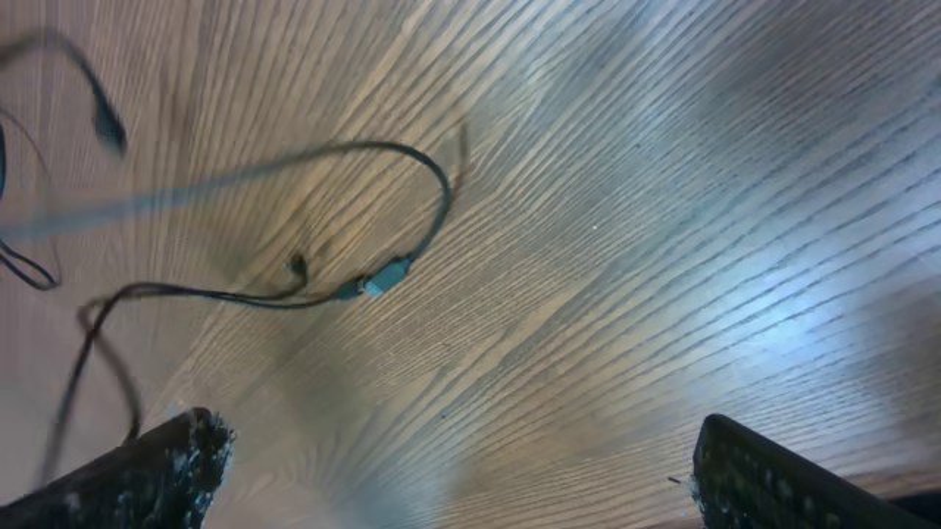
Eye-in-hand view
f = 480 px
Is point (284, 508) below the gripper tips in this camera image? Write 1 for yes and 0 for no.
1
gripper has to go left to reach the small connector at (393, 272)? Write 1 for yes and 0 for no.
1
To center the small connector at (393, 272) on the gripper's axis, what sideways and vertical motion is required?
5.1 cm left, 7.1 cm down
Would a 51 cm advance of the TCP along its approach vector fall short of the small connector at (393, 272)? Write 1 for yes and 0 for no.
0
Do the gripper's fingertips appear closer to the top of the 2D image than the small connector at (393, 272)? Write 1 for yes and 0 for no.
0
